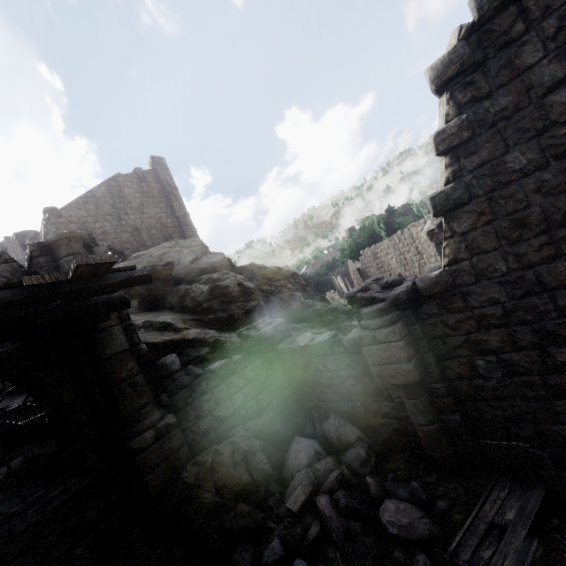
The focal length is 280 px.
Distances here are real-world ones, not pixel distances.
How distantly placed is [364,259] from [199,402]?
20789mm

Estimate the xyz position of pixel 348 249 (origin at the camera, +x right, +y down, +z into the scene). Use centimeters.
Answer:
(776, -390, 3331)

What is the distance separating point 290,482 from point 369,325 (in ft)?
15.0

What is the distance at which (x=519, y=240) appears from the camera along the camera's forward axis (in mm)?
4738

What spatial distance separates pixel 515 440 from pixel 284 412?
19.8 ft

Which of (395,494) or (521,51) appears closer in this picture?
(521,51)

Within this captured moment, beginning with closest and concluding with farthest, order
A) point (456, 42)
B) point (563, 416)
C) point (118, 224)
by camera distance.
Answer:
point (456, 42), point (563, 416), point (118, 224)

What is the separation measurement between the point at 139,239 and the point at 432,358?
2228 centimetres

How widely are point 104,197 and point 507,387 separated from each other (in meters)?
25.3

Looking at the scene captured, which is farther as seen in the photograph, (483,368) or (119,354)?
(119,354)

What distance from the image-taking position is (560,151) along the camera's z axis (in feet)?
13.7

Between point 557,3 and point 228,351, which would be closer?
point 557,3

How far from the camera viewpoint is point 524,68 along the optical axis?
165 inches

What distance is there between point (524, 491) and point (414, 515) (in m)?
1.82

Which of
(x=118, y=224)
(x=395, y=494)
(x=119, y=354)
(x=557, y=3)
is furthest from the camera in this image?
(x=118, y=224)

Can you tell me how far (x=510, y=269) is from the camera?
4.91 meters

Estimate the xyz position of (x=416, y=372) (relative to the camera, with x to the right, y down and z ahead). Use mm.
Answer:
(2671, 1802, 5680)

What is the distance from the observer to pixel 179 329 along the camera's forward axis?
37.2 feet

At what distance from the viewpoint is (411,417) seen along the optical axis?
6.33 metres

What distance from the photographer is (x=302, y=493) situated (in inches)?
234

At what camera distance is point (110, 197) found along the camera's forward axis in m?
21.7

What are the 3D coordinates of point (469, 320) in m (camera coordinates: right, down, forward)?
(3.64, 0.74, 5.54)

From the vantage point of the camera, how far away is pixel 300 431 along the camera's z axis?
9492 mm
